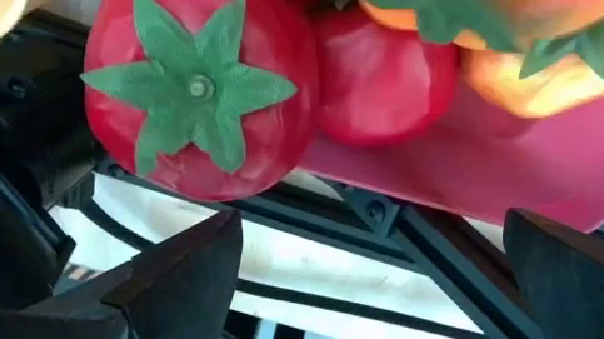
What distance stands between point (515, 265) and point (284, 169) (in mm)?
66

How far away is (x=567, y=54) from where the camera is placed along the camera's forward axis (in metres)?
0.12

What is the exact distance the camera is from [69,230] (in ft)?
0.91

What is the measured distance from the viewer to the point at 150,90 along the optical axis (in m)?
0.10

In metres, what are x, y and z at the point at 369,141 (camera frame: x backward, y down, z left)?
(-0.149, -0.010, -0.025)

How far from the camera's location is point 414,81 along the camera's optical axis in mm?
134

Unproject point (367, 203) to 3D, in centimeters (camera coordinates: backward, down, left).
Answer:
(-17.0, 1.4, -2.8)

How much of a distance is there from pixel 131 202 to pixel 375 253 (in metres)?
0.15

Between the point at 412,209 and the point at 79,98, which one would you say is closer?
the point at 412,209

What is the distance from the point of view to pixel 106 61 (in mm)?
107

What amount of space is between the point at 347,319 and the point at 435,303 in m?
0.07

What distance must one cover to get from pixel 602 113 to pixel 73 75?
0.712 ft

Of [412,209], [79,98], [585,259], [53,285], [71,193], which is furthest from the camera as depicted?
[71,193]

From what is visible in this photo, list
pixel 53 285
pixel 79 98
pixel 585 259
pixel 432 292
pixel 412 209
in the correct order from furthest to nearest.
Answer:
1. pixel 432 292
2. pixel 79 98
3. pixel 412 209
4. pixel 53 285
5. pixel 585 259

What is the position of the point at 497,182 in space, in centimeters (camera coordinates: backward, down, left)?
(-16.6, 0.5, -8.3)

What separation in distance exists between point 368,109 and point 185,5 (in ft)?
0.22

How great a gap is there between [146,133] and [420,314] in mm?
242

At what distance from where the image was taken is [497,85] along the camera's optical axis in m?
0.14

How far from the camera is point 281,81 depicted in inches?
4.03

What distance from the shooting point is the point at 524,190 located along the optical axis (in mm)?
164

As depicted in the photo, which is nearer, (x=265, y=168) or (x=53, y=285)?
(x=265, y=168)

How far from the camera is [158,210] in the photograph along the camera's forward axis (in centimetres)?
26.2

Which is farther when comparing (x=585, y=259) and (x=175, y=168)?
(x=175, y=168)
